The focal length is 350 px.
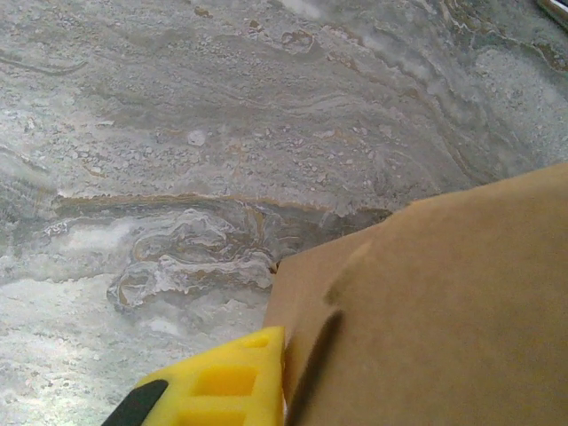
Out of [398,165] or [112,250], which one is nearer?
[112,250]

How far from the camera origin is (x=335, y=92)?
23.3 cm

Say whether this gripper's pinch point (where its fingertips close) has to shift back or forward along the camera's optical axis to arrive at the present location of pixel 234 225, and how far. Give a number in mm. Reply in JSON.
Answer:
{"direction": "forward", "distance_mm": 123}

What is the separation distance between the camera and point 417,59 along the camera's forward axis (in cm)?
24.5

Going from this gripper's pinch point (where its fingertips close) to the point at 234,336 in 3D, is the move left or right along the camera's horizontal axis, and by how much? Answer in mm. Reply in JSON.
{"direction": "left", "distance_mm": 34}

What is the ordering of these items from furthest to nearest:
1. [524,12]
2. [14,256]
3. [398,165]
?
1. [524,12]
2. [398,165]
3. [14,256]

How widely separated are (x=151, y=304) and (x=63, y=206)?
0.252 ft

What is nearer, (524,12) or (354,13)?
(354,13)

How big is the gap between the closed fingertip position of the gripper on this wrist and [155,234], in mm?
143

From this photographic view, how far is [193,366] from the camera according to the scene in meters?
0.068

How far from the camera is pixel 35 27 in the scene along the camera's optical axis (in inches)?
8.09

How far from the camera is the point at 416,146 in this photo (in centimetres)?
24.0

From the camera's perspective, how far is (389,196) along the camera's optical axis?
234 millimetres

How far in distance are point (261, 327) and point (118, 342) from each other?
8.3 centimetres

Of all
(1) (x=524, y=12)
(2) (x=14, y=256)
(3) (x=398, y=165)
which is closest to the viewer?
(2) (x=14, y=256)

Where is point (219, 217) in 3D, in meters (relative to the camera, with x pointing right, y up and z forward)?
(-0.042, -0.003, 0.215)

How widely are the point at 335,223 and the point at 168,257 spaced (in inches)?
4.17

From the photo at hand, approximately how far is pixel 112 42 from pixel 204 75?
0.059 m

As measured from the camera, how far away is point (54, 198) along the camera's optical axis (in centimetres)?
20.1

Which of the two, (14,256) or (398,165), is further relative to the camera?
(398,165)

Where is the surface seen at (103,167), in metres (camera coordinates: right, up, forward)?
(-0.110, 0.028, 0.206)

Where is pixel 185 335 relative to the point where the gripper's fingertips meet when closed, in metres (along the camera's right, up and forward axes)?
(-0.063, -0.038, 0.114)

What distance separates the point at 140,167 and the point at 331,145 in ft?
0.396

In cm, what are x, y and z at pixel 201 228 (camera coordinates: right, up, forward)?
(-5.3, -0.9, 21.3)

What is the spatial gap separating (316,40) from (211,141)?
9.9 centimetres

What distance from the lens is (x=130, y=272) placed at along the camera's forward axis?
205 mm

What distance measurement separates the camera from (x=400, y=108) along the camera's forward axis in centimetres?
24.0
